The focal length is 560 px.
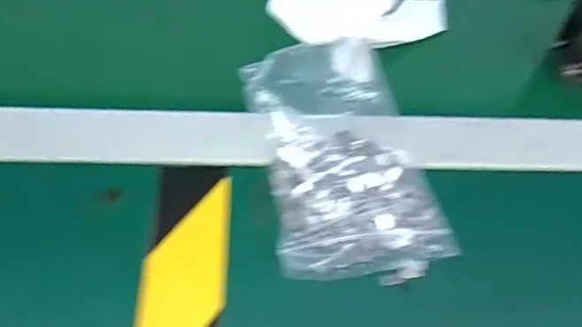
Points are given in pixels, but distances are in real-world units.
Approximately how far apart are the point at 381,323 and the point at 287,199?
15.00 inches

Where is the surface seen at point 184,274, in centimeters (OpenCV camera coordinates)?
(-5.5, 5.8, 29.2)

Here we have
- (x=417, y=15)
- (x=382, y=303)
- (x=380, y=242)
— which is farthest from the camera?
(x=382, y=303)

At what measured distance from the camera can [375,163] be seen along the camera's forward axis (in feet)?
1.094

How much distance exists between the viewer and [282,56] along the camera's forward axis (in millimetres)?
334

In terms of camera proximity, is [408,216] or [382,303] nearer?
[408,216]

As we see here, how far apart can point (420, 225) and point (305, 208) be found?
65 millimetres

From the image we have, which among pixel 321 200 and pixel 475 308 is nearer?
pixel 321 200

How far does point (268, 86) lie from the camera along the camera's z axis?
0.335 m

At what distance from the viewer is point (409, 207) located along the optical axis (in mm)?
320

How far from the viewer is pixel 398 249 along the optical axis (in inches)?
12.16

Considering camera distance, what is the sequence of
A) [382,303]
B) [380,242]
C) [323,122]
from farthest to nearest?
[382,303], [323,122], [380,242]

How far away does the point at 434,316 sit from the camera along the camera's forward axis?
2.135ft

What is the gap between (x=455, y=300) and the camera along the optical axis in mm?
648

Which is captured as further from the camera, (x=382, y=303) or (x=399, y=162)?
(x=382, y=303)

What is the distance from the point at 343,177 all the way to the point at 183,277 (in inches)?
4.18

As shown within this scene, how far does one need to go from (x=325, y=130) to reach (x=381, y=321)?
365mm

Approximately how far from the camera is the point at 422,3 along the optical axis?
0.451m

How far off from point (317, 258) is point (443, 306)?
0.410 meters

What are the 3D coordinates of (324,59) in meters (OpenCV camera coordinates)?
(0.020, -0.063, 0.342)

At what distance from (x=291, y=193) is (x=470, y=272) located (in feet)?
1.348

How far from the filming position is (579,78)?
40.5 centimetres

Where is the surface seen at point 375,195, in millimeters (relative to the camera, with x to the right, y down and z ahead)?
(48, 18, 322)
